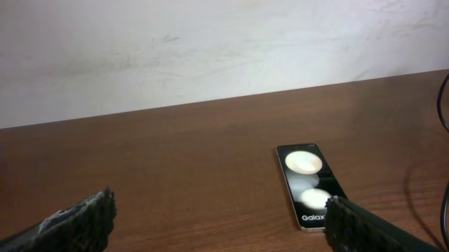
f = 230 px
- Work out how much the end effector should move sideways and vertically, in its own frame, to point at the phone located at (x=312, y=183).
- 12.5 cm right, 14.1 cm down.
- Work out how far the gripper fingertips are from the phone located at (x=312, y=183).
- Roughly 26.3 cm.
